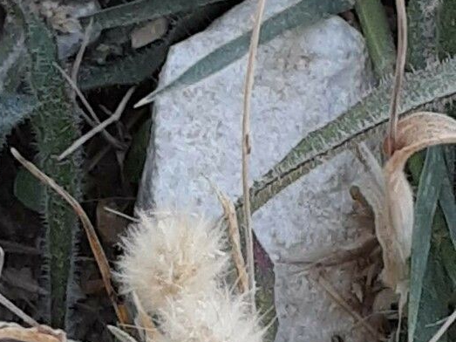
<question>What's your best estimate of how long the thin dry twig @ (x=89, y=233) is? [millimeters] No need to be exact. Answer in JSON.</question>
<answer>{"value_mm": 26}</answer>
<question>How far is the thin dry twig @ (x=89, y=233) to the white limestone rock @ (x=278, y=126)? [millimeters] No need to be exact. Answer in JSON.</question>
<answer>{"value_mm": 33}</answer>
